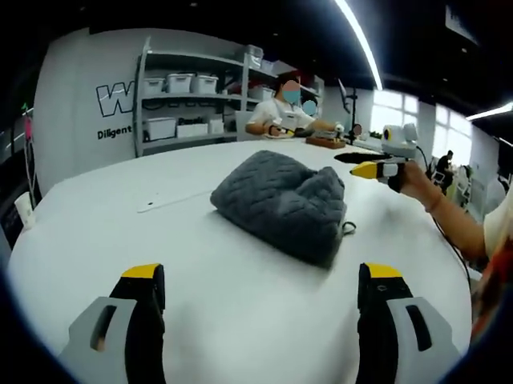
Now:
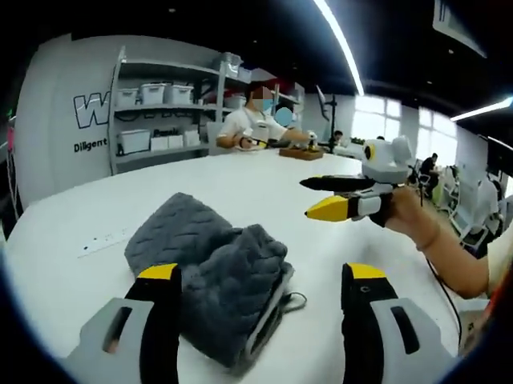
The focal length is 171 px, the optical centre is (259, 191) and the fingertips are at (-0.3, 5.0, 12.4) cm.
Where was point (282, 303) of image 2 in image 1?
[342, 227]
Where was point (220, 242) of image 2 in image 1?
[306, 176]
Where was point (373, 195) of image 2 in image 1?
[392, 163]
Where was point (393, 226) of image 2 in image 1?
[406, 192]
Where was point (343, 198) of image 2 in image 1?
[373, 162]
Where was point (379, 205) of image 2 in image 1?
[396, 170]
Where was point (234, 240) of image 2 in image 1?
[314, 176]
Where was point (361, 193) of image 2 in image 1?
[384, 160]
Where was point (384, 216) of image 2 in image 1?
[399, 183]
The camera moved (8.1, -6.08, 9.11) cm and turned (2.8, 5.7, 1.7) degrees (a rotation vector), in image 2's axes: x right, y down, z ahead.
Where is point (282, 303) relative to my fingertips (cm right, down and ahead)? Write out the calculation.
Match in image 1: (342, 227)
Lens distortion: too large to triangulate
Estimated depth ≈ 16.3 cm
Right of the camera ≈ 2.6 cm
Down from the camera ≈ 12.8 cm
From the fingertips = (right, down, depth) - fingertips = (2.6, 12.8, 16.3) - (-0.3, 5.0, 12.4) = (2.9, 7.8, 3.9) cm
Would the fingertips close on that exact spot? no
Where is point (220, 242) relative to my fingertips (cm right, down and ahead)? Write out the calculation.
Match in image 1: (306, 176)
Lens distortion: small
Without the rotation = (306, 176) rotated by (-2.8, -5.7, -1.7) degrees = (288, 184)
Shift in x = 288 - 220 = 68 px
Pixels from centre = 288 - 259 = 29 px
Depth = (focal length * move right - pixels from centre * move ahead) / shift = (171 * 8.1 - 29 * 9.11) / 68 = (1385.1 - 264.19) / 68 = 1120.91 / 68 = 16.5 cm
Right of the camera ≈ -4.1 cm
Down from the camera ≈ 5.2 cm
From the fingertips = (right, down, depth) - fingertips = (-4.1, 5.2, 16.5) - (-0.3, 5.0, 12.4) = (-3.8, 0.2, 4.1) cm
Would the fingertips close on that exact spot? no
